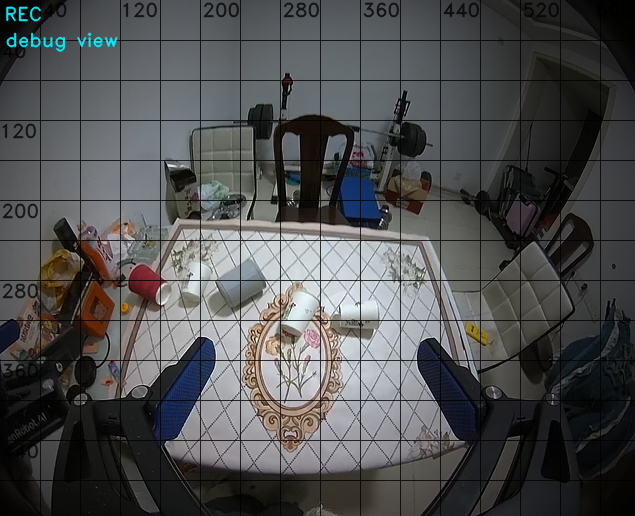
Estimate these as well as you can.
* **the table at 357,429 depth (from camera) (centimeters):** 42.1
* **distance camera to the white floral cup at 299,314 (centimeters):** 52.4
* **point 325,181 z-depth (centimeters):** 227.8
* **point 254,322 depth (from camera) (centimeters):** 56.1
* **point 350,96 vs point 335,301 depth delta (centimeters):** 119.2
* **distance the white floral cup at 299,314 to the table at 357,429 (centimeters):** 28.2
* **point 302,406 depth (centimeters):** 44.5
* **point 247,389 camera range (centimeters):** 45.5
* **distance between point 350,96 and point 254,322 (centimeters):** 216.8
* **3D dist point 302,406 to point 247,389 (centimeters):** 11.9
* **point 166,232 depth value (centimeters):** 70.7
